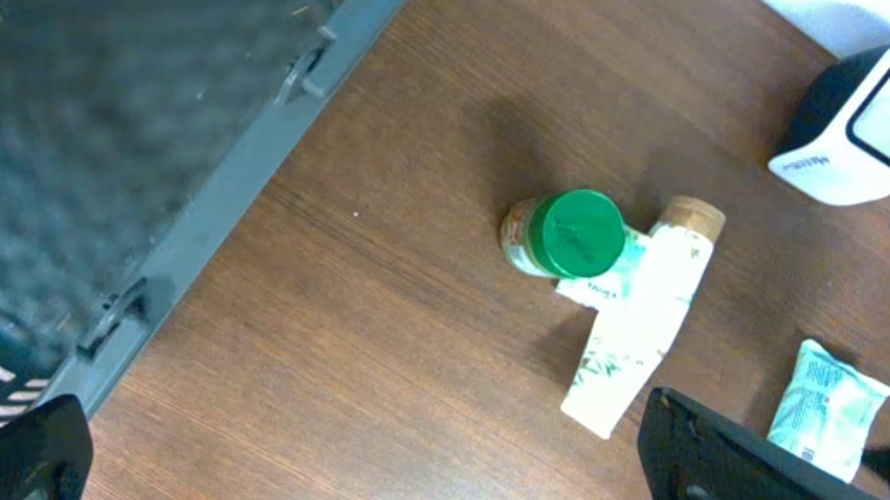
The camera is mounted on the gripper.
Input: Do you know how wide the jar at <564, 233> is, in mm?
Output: 60 mm.
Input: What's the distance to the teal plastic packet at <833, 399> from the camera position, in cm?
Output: 50.9 cm.
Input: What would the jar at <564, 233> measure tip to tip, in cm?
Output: 9.5 cm.
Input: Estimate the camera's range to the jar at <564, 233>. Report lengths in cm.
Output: 40.6 cm.
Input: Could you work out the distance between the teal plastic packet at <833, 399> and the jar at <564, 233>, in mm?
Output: 340 mm.
